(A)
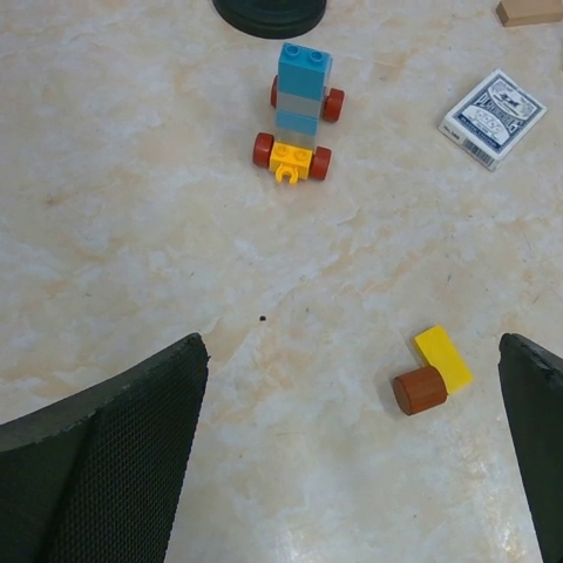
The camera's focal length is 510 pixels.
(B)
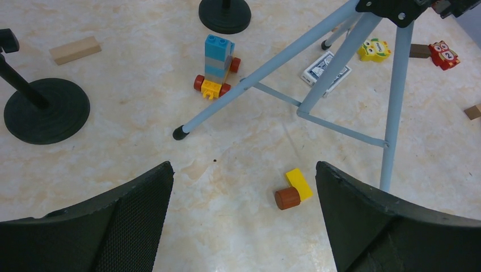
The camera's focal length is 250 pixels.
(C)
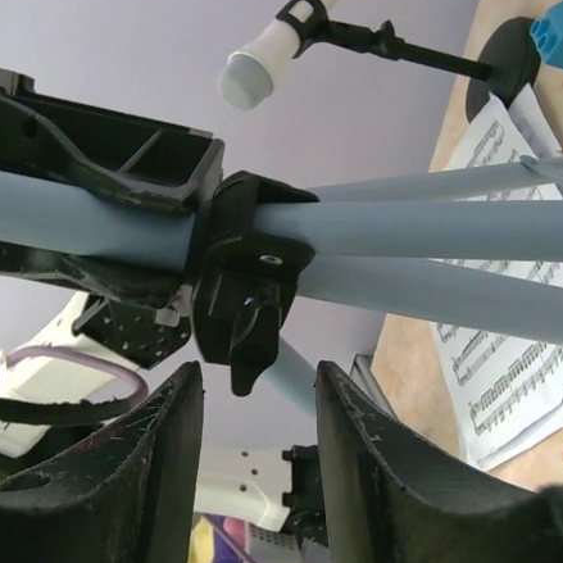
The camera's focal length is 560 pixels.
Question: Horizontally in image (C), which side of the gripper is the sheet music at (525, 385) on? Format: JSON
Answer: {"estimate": "right"}

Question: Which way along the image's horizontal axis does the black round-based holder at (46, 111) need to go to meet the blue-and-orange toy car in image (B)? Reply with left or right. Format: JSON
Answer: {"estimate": "right"}

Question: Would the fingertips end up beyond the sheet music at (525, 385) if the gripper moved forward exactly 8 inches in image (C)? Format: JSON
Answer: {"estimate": true}

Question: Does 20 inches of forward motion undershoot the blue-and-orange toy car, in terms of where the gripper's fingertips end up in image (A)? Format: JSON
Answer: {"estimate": false}

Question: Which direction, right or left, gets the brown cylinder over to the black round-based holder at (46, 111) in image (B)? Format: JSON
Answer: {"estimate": "left"}

